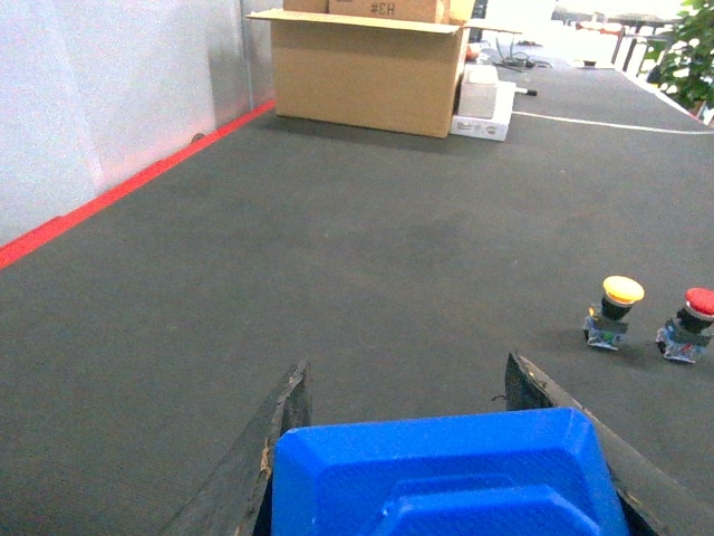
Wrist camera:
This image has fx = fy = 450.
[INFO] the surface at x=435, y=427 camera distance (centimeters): 6.5
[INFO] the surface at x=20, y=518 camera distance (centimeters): 33.6
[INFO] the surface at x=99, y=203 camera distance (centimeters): 76.6
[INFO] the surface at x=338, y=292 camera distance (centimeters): 57.5
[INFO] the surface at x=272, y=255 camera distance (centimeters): 64.1
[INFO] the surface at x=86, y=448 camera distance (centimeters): 38.0
